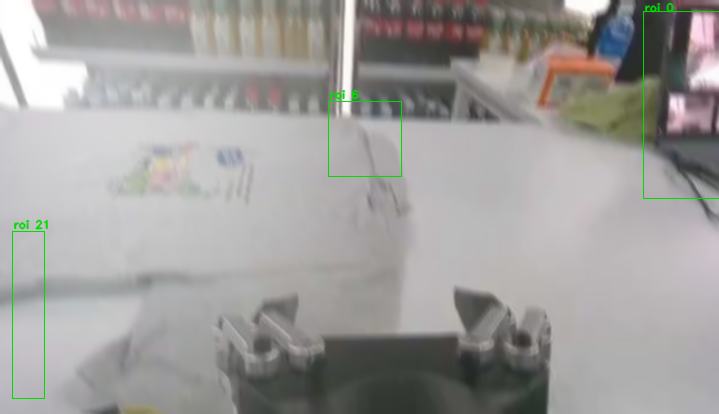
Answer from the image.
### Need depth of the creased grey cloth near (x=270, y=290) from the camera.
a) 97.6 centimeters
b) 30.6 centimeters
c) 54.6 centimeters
b

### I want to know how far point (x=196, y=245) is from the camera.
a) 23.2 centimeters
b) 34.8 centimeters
b

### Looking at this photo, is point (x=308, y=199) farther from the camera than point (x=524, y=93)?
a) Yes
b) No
b

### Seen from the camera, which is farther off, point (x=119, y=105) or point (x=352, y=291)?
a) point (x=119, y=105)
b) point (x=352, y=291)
a

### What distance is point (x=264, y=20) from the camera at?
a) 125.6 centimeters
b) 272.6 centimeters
a

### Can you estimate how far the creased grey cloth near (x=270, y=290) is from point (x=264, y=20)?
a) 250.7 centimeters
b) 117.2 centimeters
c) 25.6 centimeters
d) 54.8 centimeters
b

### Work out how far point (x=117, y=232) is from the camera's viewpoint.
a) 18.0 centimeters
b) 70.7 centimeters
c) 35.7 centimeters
c

